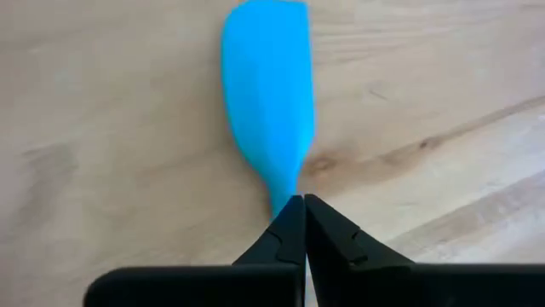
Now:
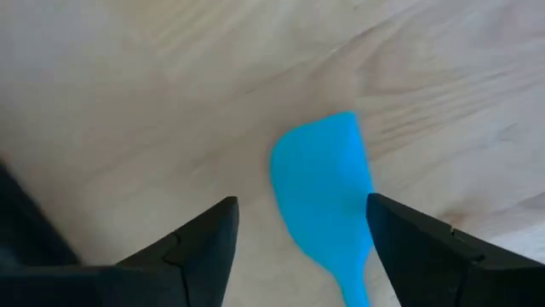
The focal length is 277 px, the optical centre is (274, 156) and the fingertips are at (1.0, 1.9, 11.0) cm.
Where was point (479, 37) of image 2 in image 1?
out of view
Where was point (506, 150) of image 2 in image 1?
[374, 103]
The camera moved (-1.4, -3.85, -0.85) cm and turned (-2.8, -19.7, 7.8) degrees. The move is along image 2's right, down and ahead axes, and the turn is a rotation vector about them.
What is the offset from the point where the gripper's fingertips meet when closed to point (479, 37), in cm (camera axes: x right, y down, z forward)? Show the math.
Same point in image 1: out of view, so can't triangulate
Depth by eye ≈ 10.6 cm
Right of the camera ≈ 8.0 cm
Down from the camera ≈ -4.6 cm
Offset = (right, down, depth) - fingertips = (8.0, -4.6, 10.6) - (1.0, 1.9, 11.0) = (7.0, -6.5, -0.4) cm
Would closing now pinch that exact spot? no
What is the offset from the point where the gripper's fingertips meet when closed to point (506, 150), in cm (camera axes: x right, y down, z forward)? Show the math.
Same point in image 1: (374, 103)
Lens distortion: small
Without the rotation = (374, 103) rotated by (2.8, 19.7, -7.8) degrees = (493, 52)
Disparity in y = 52 - 150 = -98 px
Pixels from centre = 52 - 156 = -104 px
Depth = (focal length × move down - pixels from centre × move ahead) / disparity = (277 × (-3.85) - (-104) × (-0.85)) / (-98) = (-1066.45 - 88.4) / (-98) = -1154.85 / (-98) = 11.8 cm
Right of the camera = (x - centre x) × depth / focal length = (506 - 274) × 11.8 / 277 = 9.9 cm
Down from the camera = (y - centre y) × depth / focal length = (150 - 156) × 11.8 / 277 = -0.3 cm
Offset = (right, down, depth) - fingertips = (9.9, -0.3, 11.8) - (1.0, 1.9, 11.0) = (8.9, -2.2, 0.8) cm
Would closing now pinch that exact spot? no
